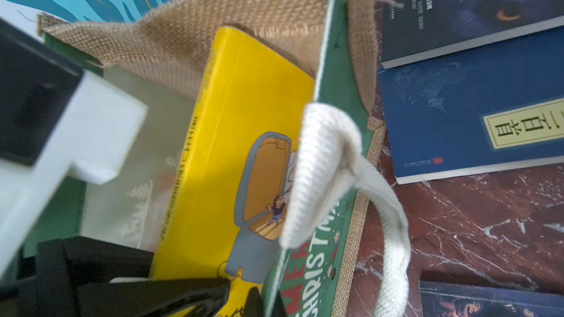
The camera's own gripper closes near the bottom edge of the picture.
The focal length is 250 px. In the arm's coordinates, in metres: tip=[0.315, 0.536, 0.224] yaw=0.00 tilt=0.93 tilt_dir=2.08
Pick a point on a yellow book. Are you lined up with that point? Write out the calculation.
Yellow book: pixel (240, 115)
Spot straight below the gripper: (371, 266)
Error right in the picture ~ -0.007 m
Error up in the picture ~ 0.073 m
Picture right, in the arm's axes = (cos(yaw), sin(yaw)) = (cos(0.00), sin(0.00)) = (1.000, 0.000)
Picture up, in the arm's axes = (-sin(yaw), cos(yaw)) = (0.000, 1.000)
Move = error right * picture right + error up * picture up = -0.007 * (1.000, 0.000) + 0.073 * (0.000, 1.000) = (-0.007, 0.073) m
Goal = tip + move = (0.315, 0.536) + (-0.007, 0.073) = (0.308, 0.609) m
Length of the move = sqrt((-0.007)**2 + 0.073**2) = 0.073 m
Lined up (within 0.02 m)? 0.073 >= 0.02, so no
